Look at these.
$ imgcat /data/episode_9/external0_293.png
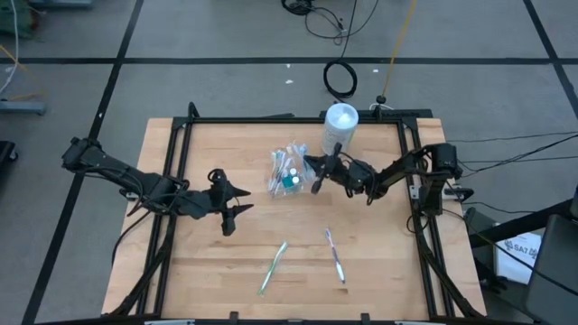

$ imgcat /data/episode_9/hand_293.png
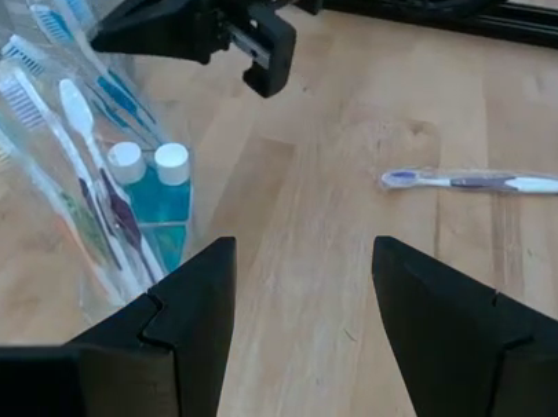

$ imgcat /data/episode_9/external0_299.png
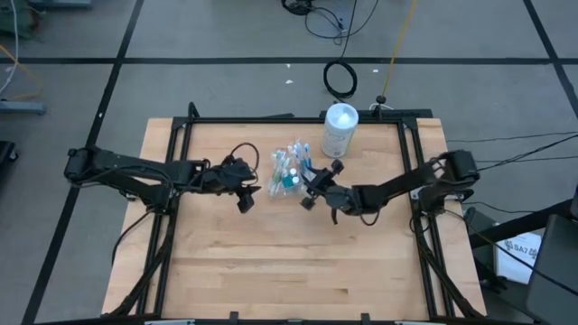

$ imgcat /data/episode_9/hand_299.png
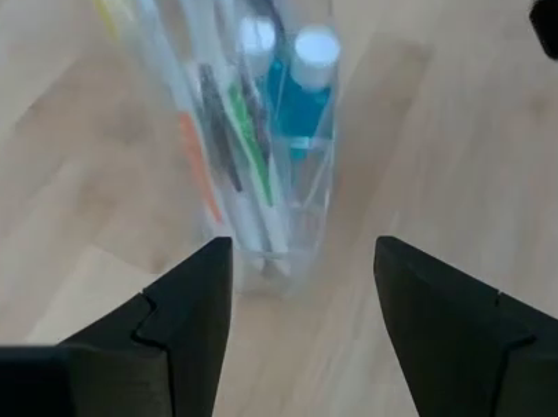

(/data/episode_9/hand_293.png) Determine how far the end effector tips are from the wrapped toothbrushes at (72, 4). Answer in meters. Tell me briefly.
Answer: Something like 0.263 m.
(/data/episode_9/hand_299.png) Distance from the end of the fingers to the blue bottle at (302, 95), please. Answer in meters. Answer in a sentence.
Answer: The fingertips are 0.133 m from the blue bottle at (302, 95).
